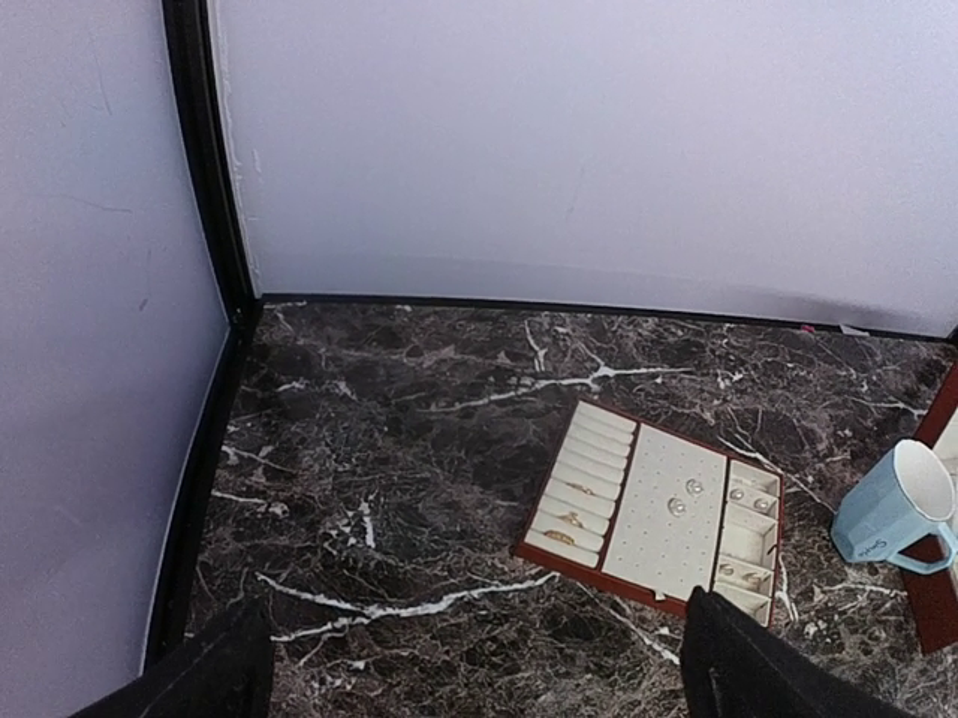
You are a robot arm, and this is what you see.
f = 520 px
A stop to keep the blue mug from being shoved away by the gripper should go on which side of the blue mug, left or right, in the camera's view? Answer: Right
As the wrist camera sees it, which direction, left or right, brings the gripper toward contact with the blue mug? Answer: Right
